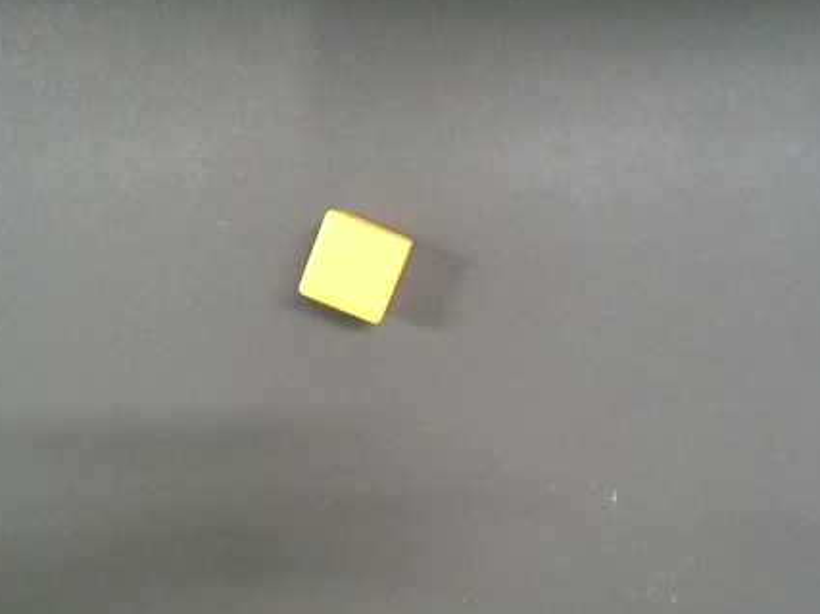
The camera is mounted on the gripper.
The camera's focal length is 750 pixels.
Width-wise, the small bright yellow cube block at pixel [360, 258] comes in at 5 centimetres.
The small bright yellow cube block at pixel [360, 258] is at a depth of 42 centimetres.
